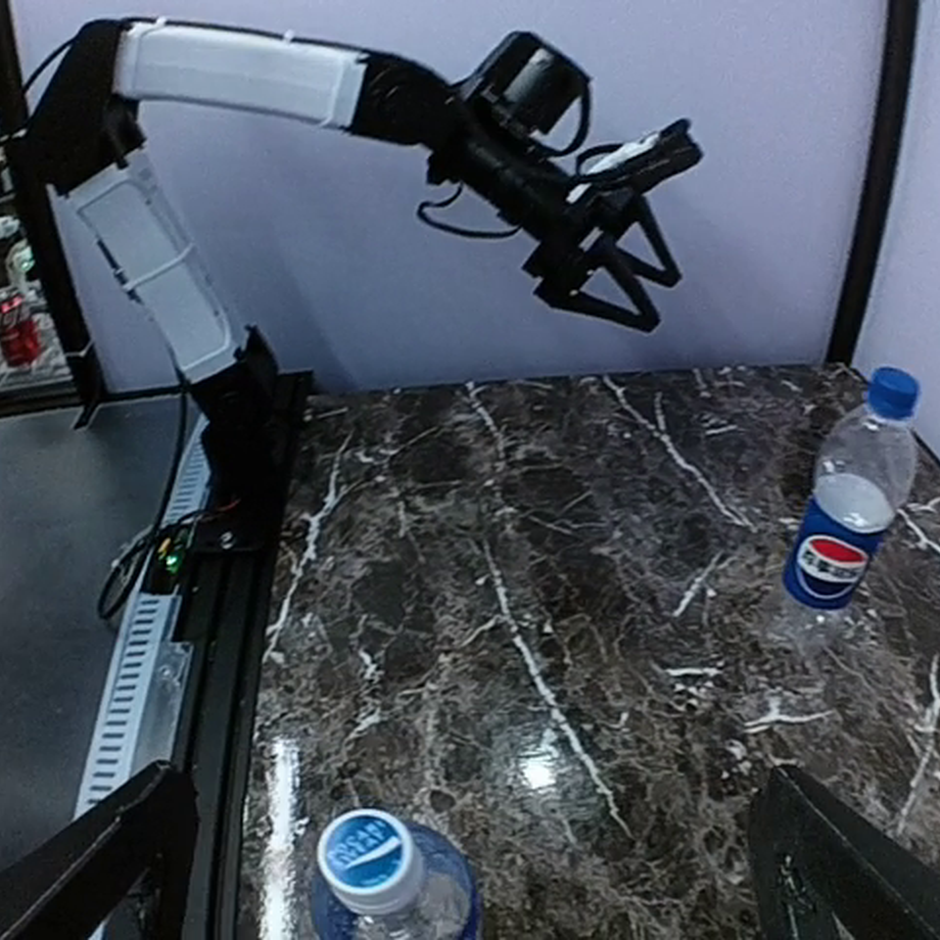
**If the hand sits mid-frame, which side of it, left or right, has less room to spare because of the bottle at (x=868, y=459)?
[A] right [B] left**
A

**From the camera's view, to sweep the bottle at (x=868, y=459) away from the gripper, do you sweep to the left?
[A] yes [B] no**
B

